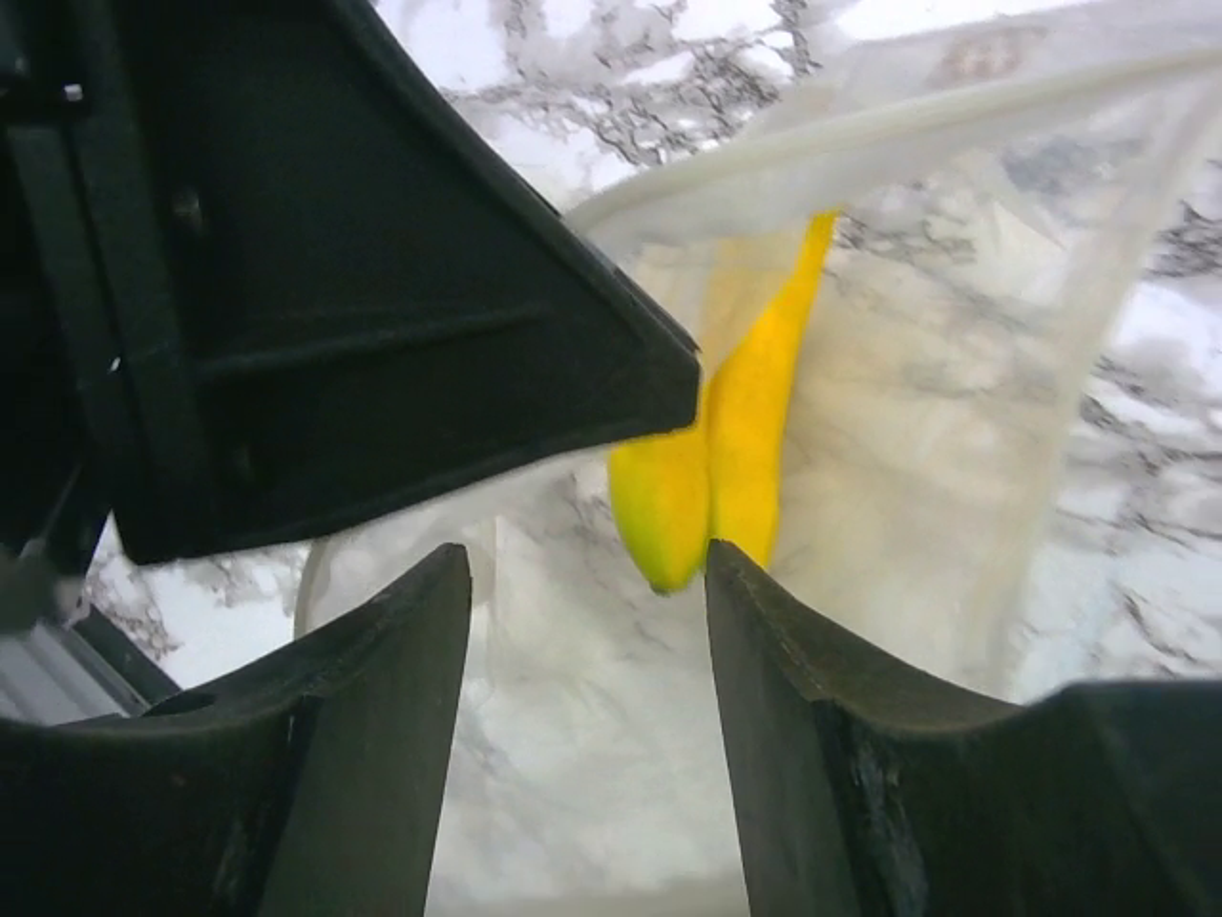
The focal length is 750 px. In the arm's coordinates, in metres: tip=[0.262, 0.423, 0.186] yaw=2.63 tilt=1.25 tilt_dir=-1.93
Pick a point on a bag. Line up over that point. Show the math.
Bag: at (1003, 163)
Going straight down, the gripper lands at: (585, 561)
Offset right in the image ≈ 0.111 m
Offset up in the image ≈ 0.184 m
Image right, in the arm's axes = (cos(yaw), sin(yaw)) = (cos(2.63), sin(2.63)) = (-0.872, 0.490)
Image up, in the arm's axes = (-sin(yaw), cos(yaw)) = (-0.490, -0.872)
Move = offset right × image right + offset up × image up = 0.111 × (-0.872, 0.490) + 0.184 × (-0.490, -0.872) = (-0.187, -0.106) m
Goal = tip + move = (0.262, 0.423) + (-0.187, -0.106) = (0.075, 0.317) m
Distance to move = √((-0.187)² + (-0.106)²) = 0.215 m
Lined up to begin with (within 0.02 m)? 0.215 ≥ 0.02, so no
